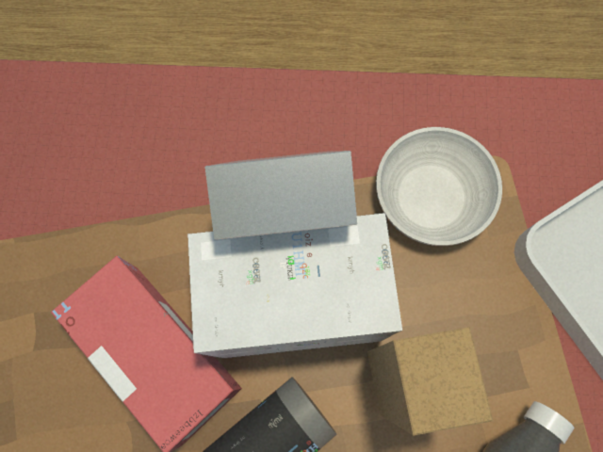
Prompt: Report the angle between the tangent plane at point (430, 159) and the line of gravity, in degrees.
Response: 48°

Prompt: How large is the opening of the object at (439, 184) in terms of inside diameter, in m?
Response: 0.092 m

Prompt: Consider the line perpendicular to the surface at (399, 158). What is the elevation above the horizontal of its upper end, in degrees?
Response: 34°

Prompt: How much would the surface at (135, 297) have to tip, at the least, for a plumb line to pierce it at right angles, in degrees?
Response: 0°

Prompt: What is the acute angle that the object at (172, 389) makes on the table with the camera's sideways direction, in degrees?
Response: 47°

